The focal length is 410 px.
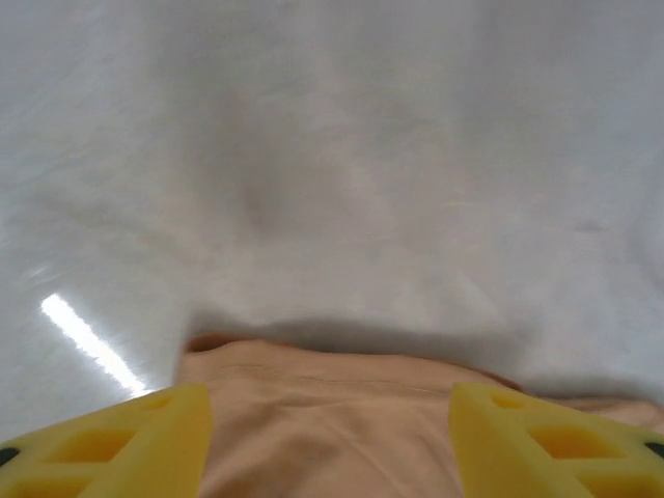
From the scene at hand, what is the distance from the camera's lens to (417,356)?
0.532 ft

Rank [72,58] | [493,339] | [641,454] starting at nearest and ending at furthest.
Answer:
[641,454], [72,58], [493,339]

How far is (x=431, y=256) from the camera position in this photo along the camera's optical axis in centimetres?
14.5

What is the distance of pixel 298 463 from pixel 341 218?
106mm

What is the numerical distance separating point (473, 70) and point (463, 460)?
0.348 ft

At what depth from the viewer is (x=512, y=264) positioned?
15.5 centimetres

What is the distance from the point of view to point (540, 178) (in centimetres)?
14.3

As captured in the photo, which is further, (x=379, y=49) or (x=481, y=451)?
(x=379, y=49)

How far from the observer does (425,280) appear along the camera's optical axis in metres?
0.149

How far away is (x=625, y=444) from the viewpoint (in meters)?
0.063

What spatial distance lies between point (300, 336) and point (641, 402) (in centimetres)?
19.5

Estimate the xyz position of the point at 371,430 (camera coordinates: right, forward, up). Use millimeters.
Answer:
(19, 169, -75)

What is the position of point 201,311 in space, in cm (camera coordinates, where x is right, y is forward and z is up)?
(-4.0, 13.2, -2.0)

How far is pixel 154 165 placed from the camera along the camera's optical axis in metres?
0.111

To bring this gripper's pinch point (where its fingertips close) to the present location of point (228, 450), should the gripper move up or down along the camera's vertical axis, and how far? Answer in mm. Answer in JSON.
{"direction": "down", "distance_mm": 42}

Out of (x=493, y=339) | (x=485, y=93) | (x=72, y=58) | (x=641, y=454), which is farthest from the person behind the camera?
(x=493, y=339)

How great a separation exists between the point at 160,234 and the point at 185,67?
0.153ft

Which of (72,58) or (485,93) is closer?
(72,58)

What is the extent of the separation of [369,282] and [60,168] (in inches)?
3.87

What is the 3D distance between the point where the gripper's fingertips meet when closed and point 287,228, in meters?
0.056

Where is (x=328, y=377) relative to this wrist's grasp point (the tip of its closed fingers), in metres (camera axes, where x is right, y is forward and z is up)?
(0.000, 0.061, -0.013)

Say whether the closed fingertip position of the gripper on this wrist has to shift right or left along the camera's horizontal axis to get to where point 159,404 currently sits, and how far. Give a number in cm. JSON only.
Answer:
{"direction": "left", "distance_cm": 3.4}

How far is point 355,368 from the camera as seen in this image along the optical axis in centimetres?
15.4

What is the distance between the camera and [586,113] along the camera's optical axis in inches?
5.38

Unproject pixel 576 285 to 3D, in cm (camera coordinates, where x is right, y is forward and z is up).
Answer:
(10.5, 16.9, -1.5)

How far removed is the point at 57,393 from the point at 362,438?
115 millimetres

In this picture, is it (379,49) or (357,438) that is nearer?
(379,49)
